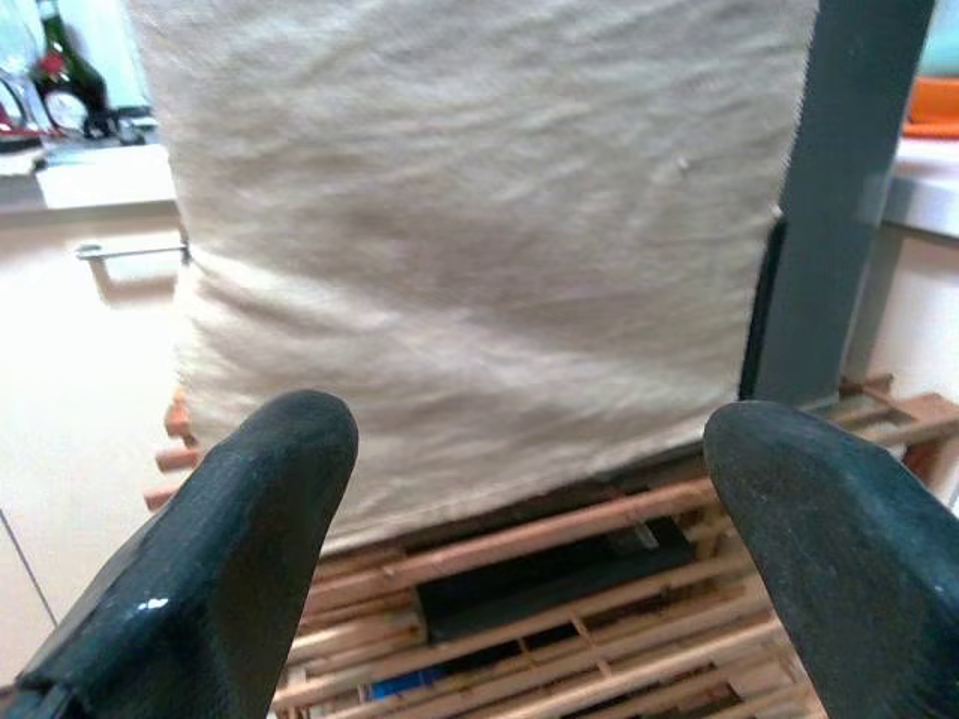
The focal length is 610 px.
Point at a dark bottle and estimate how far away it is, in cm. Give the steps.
Location: (71, 89)
Endpoints: (35, 83), (86, 61)
Apparent size = √((86 - 35)² + (83 - 61)²) = 56 px
Actual size ≈ 7.5 cm
Depth = focal length × actual size / apparent size = 610 × 7.5 / 56 = 81.7 cm
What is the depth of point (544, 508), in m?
0.383
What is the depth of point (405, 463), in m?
0.315
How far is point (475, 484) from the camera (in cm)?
33.6
